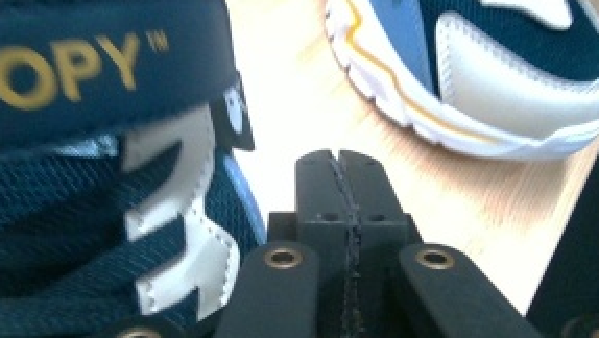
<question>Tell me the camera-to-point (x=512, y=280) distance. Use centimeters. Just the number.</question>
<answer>16.3</answer>
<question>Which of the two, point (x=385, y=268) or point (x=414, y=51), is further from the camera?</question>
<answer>point (x=414, y=51)</answer>
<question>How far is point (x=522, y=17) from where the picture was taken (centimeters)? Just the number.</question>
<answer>15.7</answer>
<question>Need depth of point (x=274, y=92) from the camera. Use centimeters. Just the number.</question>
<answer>18.6</answer>
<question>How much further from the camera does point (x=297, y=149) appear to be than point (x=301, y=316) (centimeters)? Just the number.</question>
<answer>11.2</answer>
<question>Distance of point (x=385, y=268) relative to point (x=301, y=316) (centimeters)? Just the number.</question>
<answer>2.6</answer>
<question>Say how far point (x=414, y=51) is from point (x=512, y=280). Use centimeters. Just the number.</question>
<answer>9.2</answer>
